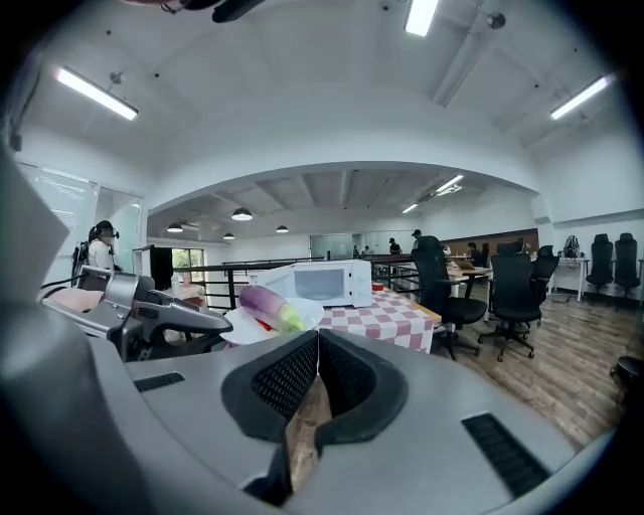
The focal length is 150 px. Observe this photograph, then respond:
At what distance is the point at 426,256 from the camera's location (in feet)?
4.60

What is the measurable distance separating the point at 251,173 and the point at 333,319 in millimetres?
2012

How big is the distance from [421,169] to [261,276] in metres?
2.35

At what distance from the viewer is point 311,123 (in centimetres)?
168.0

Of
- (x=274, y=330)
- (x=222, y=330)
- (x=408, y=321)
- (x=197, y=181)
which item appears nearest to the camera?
(x=222, y=330)

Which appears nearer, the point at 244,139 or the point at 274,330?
the point at 274,330

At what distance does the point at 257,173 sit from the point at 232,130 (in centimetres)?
101.0

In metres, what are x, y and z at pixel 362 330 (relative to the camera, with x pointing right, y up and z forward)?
(0.176, -0.309, 0.569)

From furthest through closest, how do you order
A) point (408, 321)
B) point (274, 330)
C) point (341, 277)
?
point (341, 277) → point (408, 321) → point (274, 330)

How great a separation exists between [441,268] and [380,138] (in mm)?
1747

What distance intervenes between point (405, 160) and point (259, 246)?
249.59 inches

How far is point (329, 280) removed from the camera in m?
0.93

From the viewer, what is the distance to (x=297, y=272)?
34.01 inches

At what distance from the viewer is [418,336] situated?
55.5cm

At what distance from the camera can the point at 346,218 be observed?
626.8 centimetres

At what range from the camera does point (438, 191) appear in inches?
146.36

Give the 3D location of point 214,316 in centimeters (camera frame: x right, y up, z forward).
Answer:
(-12.7, -7.5, 15.6)

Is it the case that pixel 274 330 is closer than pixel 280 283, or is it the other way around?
pixel 274 330

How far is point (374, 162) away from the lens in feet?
5.42

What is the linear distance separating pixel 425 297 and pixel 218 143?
3415 millimetres

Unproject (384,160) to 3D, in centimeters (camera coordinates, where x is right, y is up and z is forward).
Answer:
(80.7, 116.4, 161.7)

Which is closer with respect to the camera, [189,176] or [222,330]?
[222,330]

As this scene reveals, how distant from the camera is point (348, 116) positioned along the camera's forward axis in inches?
64.24
